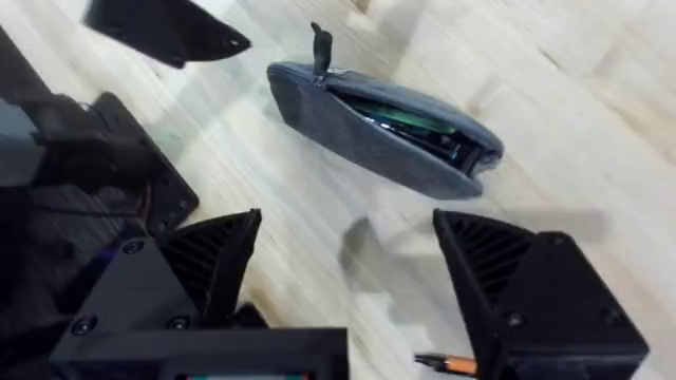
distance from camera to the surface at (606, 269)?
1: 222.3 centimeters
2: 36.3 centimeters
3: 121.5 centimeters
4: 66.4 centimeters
2: 36.3 centimeters
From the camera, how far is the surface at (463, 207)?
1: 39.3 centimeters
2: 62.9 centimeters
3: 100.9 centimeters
1: 39.3 centimeters
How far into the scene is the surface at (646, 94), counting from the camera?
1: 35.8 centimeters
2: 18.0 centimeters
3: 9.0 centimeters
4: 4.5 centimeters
1: 35.8 centimeters
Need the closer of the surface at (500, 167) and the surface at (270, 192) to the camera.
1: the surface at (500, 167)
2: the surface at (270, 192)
1: the surface at (500, 167)
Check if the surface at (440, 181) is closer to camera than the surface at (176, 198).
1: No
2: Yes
2: Yes
